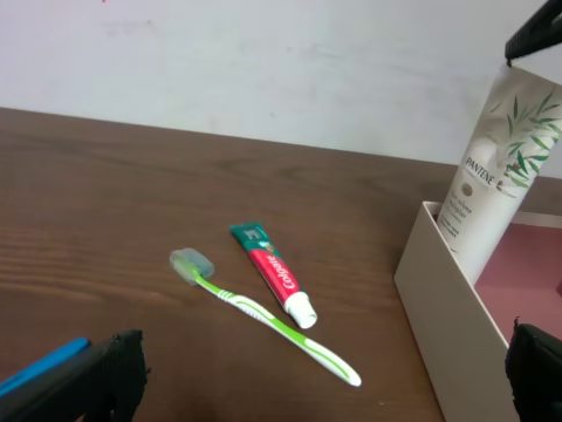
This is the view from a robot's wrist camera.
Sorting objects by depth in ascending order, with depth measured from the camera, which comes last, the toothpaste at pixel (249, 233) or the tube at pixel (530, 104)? the toothpaste
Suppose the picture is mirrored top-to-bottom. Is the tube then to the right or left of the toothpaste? right
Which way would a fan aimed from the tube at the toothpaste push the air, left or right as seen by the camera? left
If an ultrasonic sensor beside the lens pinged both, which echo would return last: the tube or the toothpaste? the toothpaste
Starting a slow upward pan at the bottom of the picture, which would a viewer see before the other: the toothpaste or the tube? the toothpaste
